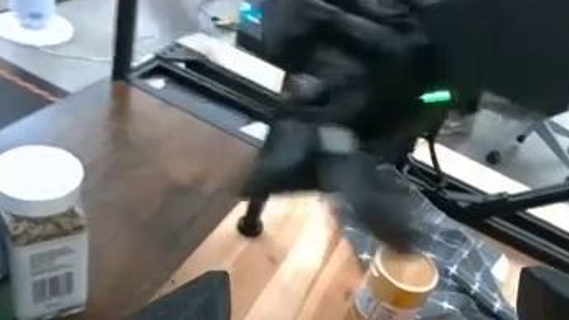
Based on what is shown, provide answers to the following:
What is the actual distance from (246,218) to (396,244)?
0.37 metres

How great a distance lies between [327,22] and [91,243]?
252 mm

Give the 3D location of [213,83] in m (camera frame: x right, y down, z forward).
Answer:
(-0.107, -0.116, 0.835)

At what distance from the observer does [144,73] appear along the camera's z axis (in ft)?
2.67

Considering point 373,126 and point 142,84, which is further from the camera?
point 142,84

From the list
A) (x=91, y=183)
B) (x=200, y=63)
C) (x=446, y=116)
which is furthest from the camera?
(x=200, y=63)

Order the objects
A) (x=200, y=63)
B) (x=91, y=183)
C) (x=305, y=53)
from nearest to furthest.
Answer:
(x=305, y=53) → (x=91, y=183) → (x=200, y=63)

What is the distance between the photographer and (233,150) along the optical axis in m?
0.54

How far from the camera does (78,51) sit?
8.049 feet

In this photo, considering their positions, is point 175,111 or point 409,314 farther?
point 175,111

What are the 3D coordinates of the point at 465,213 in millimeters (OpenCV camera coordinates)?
(256, 75, 736)

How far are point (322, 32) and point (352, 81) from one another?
30 millimetres

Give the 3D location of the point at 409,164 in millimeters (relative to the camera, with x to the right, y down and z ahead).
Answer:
(187, 6, 785)

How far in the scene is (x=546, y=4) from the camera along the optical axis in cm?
19.2

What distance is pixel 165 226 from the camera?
43.0 centimetres

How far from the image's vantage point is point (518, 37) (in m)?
0.20

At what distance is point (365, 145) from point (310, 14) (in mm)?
77

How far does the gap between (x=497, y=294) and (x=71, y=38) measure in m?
2.39

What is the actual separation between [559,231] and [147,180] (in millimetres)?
605

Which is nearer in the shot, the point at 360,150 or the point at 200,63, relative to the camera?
the point at 360,150

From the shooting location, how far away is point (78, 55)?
2427 mm

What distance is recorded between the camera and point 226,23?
3095mm

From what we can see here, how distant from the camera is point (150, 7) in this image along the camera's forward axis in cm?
302.7
